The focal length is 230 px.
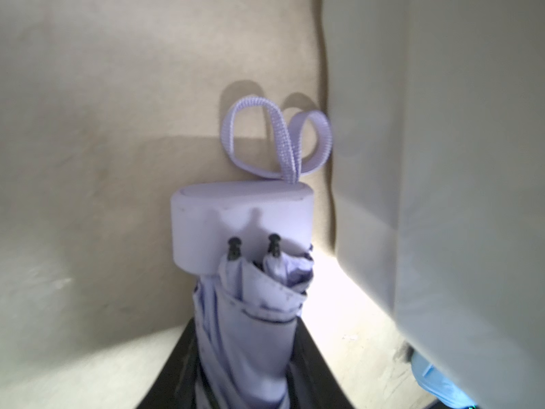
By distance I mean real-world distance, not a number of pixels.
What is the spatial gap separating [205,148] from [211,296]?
4.7cm

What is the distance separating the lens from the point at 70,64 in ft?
0.18

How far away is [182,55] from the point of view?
0.07 m

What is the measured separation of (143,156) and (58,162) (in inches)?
0.92

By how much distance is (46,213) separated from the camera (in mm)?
62

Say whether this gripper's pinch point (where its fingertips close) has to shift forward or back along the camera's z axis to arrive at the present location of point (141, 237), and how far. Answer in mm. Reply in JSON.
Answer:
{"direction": "back", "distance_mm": 18}

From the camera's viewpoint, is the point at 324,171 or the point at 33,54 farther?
the point at 324,171

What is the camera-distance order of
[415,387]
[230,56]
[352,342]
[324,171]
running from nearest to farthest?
[230,56], [324,171], [352,342], [415,387]

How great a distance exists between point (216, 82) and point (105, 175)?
0.05 m

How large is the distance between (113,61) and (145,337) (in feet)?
0.31

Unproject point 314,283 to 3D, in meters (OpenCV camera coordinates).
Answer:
(0.022, 0.040, 0.128)

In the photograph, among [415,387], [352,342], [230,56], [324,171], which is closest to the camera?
[230,56]

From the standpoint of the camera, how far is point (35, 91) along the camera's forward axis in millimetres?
54

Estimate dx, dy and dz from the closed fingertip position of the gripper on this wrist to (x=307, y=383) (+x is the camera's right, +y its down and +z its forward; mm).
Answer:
(21, 0, -28)

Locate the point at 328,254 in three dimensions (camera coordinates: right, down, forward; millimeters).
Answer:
(29, 25, 127)

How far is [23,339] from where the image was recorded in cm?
6.7

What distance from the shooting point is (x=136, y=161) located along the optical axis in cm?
7.1

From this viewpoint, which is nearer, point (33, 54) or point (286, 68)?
point (33, 54)

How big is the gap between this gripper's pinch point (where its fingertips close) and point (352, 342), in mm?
101

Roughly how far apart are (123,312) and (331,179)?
0.339 feet

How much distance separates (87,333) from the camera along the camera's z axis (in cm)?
7.7

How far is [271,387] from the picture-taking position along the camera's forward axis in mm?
70

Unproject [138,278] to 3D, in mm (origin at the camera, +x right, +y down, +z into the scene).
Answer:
(-51, 26, 81)

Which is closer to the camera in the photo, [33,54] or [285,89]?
[33,54]

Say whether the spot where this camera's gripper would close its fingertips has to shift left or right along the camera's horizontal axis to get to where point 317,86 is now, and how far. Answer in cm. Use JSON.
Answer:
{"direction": "right", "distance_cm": 3.0}

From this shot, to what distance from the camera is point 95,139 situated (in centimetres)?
6.4

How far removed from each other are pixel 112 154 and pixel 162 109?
0.02 meters
